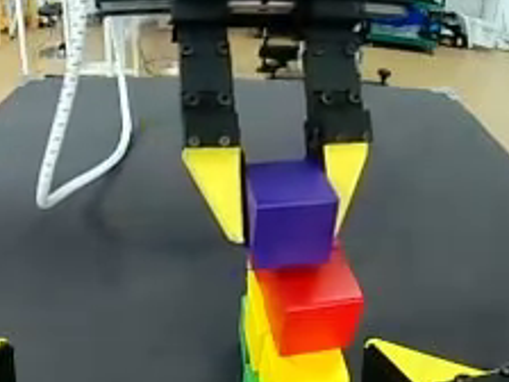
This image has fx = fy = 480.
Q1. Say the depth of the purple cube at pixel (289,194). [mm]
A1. 167

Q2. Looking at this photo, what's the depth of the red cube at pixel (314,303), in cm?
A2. 17.0

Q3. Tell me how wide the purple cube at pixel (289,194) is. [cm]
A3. 3.2

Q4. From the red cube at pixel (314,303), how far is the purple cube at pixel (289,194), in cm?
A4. 4.2

